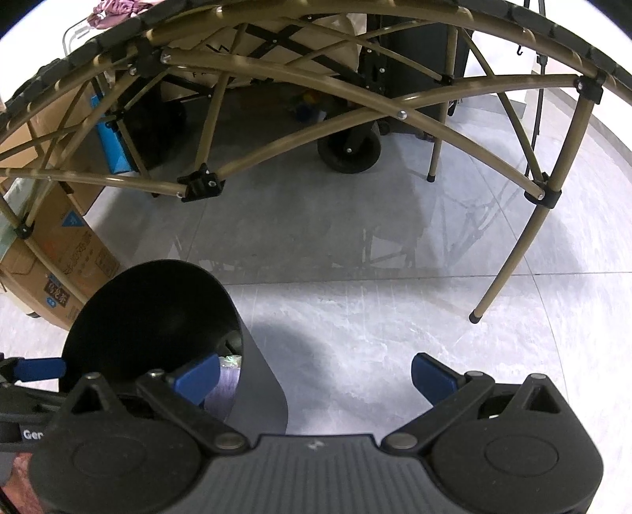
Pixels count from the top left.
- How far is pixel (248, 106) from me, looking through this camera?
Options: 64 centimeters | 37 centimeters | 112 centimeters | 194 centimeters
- 112 centimeters
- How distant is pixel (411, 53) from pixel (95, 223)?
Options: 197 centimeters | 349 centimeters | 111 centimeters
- 111 centimeters
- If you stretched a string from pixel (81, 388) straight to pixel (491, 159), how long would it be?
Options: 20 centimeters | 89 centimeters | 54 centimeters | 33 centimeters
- 33 centimeters
